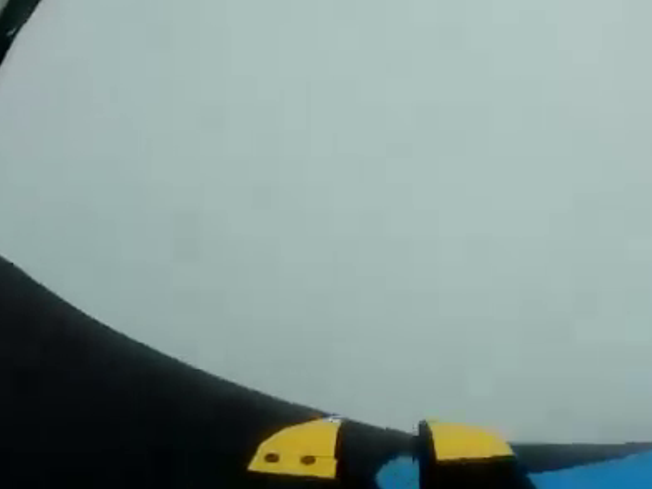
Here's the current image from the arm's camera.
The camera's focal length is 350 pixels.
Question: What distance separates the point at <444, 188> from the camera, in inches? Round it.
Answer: 10 in

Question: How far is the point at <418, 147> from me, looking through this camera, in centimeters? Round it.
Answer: 25 cm

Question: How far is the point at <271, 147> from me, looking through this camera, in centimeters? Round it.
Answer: 25 cm

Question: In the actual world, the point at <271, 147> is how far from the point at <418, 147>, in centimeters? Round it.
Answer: 11 cm

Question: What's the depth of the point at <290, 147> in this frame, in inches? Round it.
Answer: 10 in

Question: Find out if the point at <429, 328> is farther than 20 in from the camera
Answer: No

